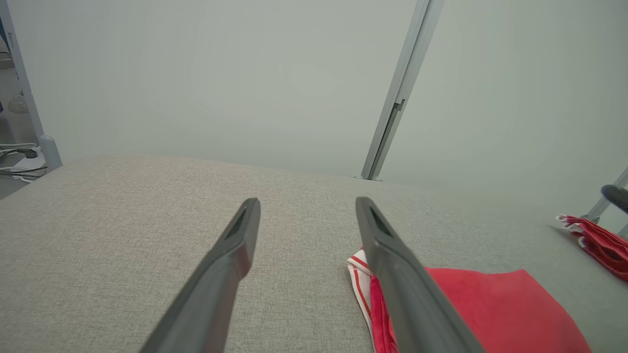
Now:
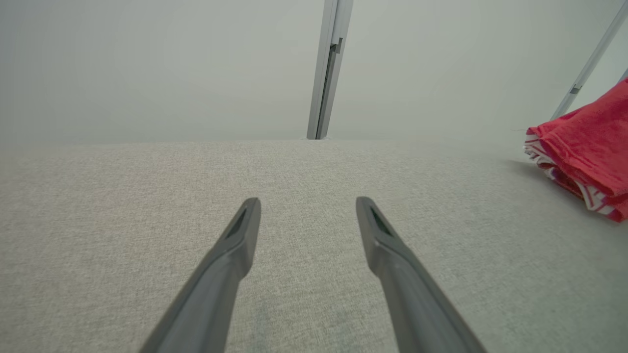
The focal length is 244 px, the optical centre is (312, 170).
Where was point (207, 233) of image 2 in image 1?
[308, 234]
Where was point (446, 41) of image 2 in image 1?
[499, 109]
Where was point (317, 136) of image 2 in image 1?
[369, 177]
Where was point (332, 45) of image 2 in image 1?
[395, 104]
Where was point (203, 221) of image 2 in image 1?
[304, 227]
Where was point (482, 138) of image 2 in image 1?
[532, 199]
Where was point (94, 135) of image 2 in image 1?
[202, 151]
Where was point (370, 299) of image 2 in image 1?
hidden
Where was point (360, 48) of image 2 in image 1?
[418, 109]
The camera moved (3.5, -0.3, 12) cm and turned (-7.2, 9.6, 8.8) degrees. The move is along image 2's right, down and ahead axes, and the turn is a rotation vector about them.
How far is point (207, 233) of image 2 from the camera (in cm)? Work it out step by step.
In image 1: (308, 234)
Lens distortion: small
Corrected for the turn = (308, 234) rotated by (7.2, -9.6, -8.8) degrees = (275, 206)
Disparity in x = 275 - 207 = 68 px
Pixels from centre = 275 - 312 = -37 px
Depth = (focal length × move right - pixels from centre × move ahead) / disparity = (244 × 3.5 - (-37) × 12) / 68 = (854 - (-444)) / 68 = 1298 / 68 = 19.1 cm
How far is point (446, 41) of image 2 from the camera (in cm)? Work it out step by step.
In image 1: (499, 109)
Lens distortion: small
Corrected for the turn = (499, 109) rotated by (7.2, -9.6, -8.8) degrees = (435, 60)
Disparity in y = 60 - 41 = 19 px
Pixels from centre = 60 - 170 = -110 px
Depth = (focal length × move down - pixels from centre × move ahead) / disparity = (244 × (-0.3) - (-110) × 12) / 19 = (-73.2 - (-1320)) / 19 = 1246.8 / 19 = 65.6 cm
